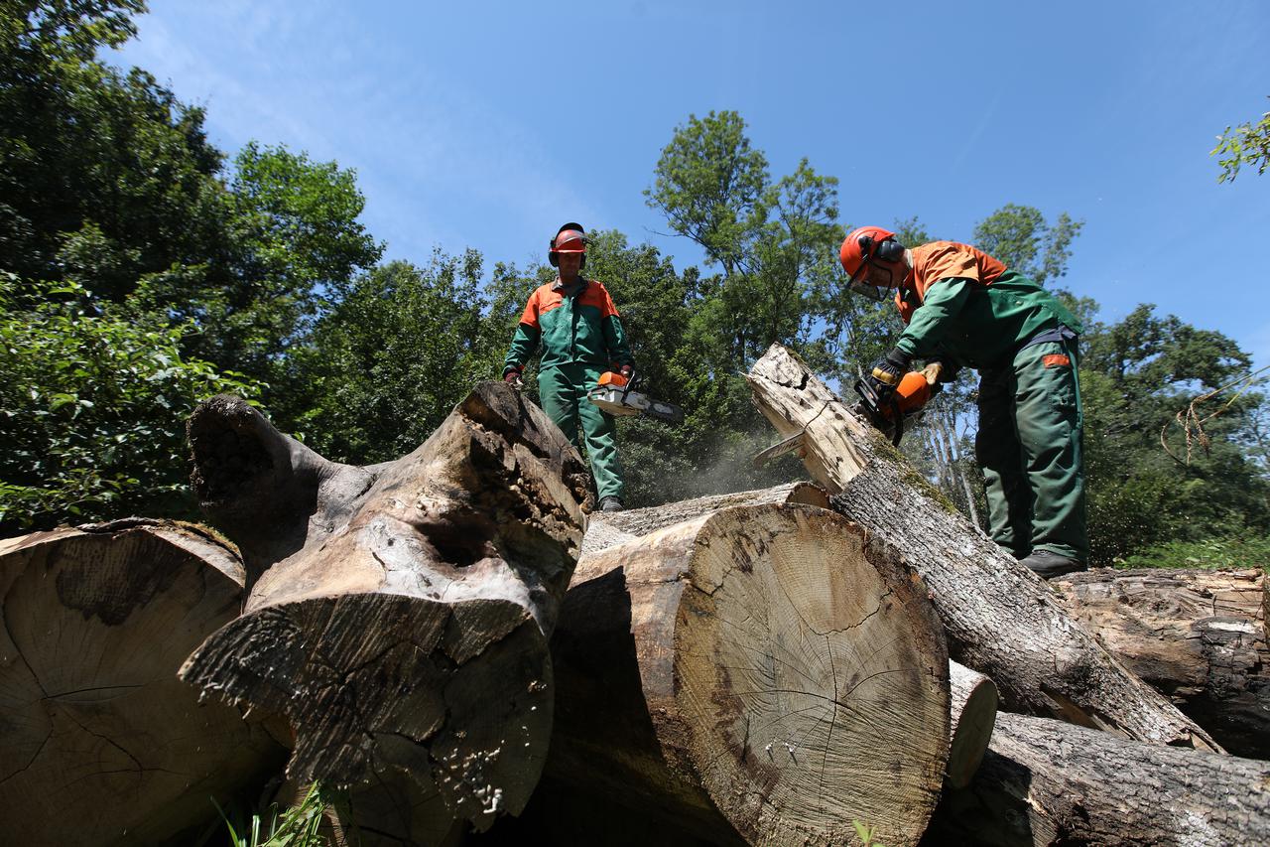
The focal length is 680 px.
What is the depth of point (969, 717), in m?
1.767
